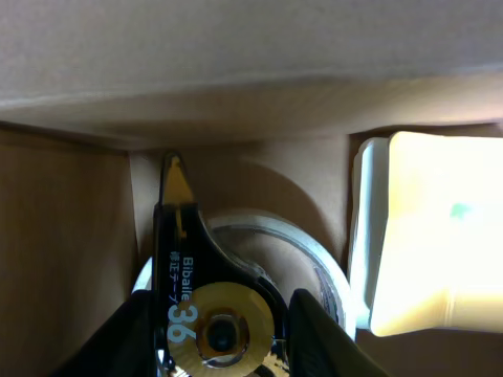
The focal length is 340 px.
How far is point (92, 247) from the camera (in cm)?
11.3
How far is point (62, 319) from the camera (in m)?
0.093
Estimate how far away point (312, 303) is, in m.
0.082
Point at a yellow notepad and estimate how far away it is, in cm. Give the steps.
Position in the image: (464, 271)
Edges: (460, 137), (460, 328)
Apparent size = 328 − 137 = 191 px
Physical size ≈ 8.0 cm
Distance from the camera = focal length × physical size / apparent size = 340 × 8.0 / 191 = 14.2 cm
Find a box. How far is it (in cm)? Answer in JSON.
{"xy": [81, 84], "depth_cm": 5.9}
